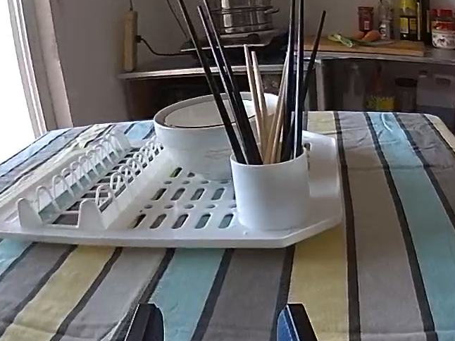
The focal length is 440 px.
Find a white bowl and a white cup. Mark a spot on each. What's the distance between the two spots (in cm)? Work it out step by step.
White bowl: pixel (182, 128), depth: about 44.4 cm
White cup: pixel (272, 195), depth: about 35.8 cm
Gap in the image plane: about 10.9 cm
Depth gap = 44.4 - 35.8 = 8.6 cm
Distance = sqrt(gap in the image plane^2 + depth gap^2) = sqrt(10.9^2 + 8.6^2) = 13.9 cm
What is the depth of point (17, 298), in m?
0.336
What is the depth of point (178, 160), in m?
0.481
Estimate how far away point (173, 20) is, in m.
1.793
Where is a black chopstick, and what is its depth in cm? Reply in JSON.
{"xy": [233, 138], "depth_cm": 38.9}
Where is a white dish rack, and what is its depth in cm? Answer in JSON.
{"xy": [123, 195], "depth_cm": 45.9}
